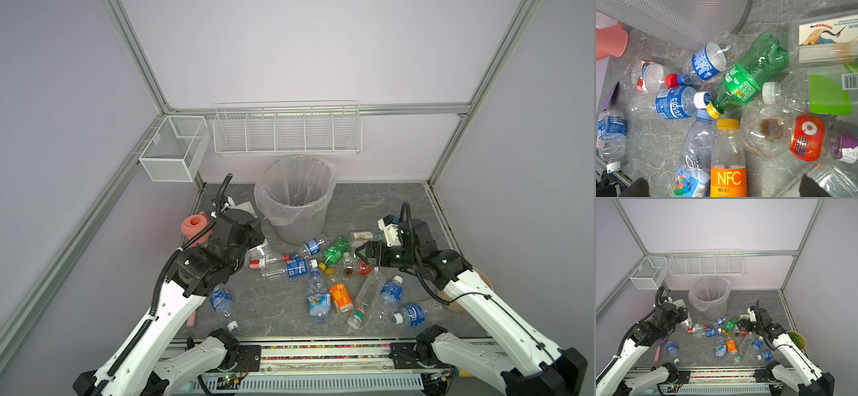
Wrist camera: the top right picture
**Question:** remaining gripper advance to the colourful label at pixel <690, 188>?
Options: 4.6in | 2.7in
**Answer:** 4.6in

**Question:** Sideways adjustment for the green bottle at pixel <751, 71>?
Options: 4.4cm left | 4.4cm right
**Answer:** 4.4cm right

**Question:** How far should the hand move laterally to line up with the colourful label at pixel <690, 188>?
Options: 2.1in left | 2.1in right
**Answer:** 2.1in left

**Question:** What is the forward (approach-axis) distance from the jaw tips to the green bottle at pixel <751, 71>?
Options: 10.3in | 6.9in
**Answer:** 6.9in

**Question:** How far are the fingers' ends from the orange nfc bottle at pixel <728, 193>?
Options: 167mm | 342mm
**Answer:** 167mm

